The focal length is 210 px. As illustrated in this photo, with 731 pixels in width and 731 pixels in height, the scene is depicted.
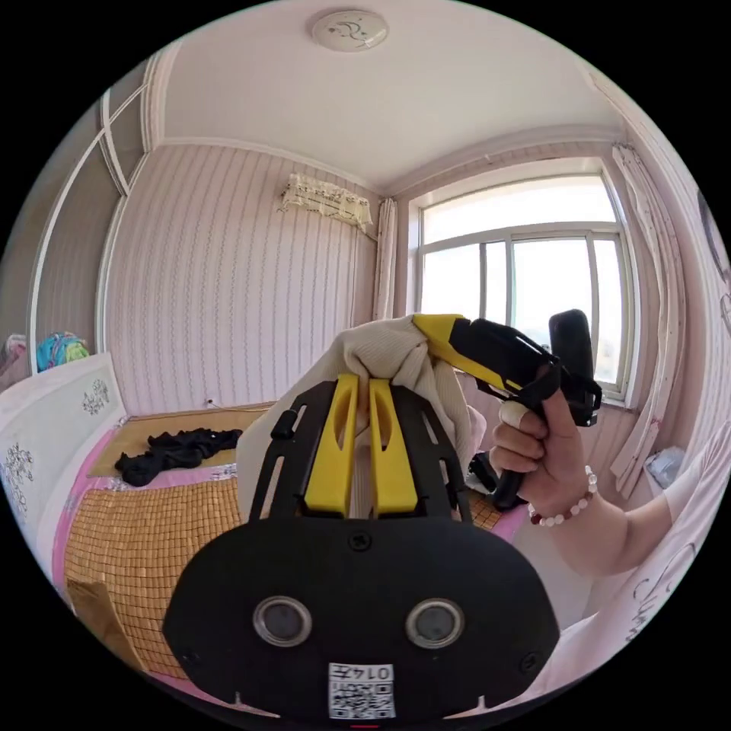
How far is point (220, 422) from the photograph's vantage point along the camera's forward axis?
1.506 metres

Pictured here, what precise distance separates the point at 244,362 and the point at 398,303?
1.889 meters

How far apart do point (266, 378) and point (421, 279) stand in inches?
84.53

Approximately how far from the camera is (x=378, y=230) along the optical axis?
7.989 feet

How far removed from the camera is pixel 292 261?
1.985 meters

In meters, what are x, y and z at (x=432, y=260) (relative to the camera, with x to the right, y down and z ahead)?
(0.803, -1.397, 2.370)

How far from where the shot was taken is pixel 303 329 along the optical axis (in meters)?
2.241

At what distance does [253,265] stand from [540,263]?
8.829 feet

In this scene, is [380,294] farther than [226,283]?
Yes

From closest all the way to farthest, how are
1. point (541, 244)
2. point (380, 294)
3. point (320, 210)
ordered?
point (541, 244) < point (320, 210) < point (380, 294)

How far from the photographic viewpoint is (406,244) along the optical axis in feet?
7.606

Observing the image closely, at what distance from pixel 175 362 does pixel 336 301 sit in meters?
1.821

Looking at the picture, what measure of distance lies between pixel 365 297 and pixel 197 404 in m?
2.280

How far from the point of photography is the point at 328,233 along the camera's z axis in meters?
2.132

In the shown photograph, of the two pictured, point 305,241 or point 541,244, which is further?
point 305,241

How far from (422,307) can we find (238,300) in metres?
2.078

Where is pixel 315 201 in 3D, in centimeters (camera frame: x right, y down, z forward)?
(-53.6, -177.7, 176.2)

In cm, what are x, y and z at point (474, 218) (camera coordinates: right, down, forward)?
(118.2, -170.0, 181.2)

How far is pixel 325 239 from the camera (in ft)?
6.994

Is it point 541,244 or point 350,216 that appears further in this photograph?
point 350,216

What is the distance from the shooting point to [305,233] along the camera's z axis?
1975mm

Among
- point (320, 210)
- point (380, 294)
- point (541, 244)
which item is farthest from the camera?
point (380, 294)

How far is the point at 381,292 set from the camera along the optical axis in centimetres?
252.9
